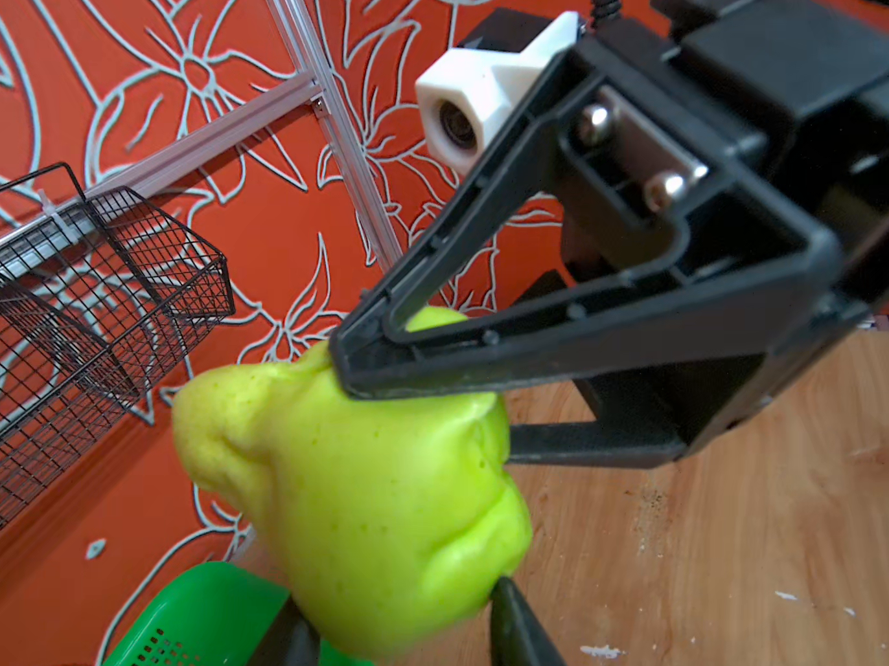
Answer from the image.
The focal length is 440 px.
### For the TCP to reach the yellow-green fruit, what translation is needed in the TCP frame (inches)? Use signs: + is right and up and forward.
[-0.1, +1.3, -0.1]

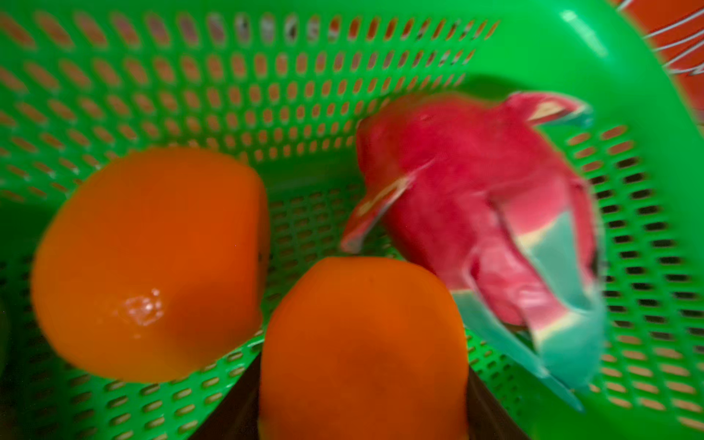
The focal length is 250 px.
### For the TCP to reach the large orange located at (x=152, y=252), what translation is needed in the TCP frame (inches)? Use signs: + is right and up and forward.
[-2.2, +1.9, -0.2]

